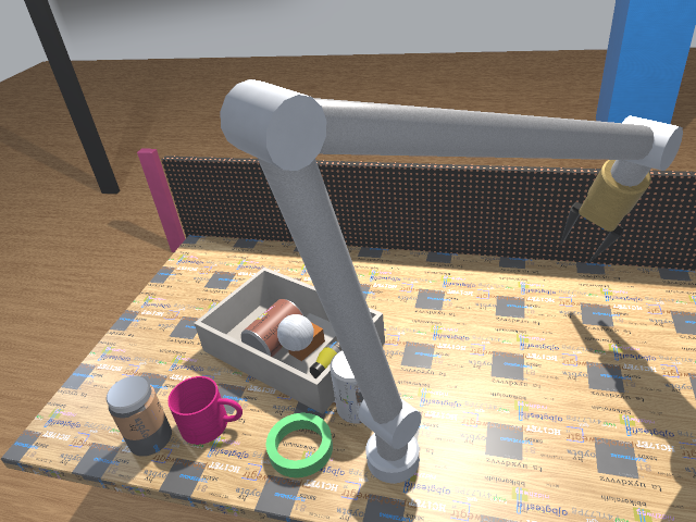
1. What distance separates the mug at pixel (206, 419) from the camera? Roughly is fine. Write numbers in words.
Ninety-one centimetres
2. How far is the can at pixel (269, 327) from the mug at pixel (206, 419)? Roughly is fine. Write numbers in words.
Twenty-one centimetres
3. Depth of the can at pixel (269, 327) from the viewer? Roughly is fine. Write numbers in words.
One hundred four centimetres
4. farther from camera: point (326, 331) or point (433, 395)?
Point (326, 331)
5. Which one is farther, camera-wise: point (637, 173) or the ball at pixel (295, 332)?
The ball at pixel (295, 332)
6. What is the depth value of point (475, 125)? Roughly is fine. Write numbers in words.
Fifty-seven centimetres
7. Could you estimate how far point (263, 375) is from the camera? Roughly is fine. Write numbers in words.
One hundred two centimetres
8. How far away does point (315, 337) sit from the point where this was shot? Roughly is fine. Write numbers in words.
One hundred seven centimetres
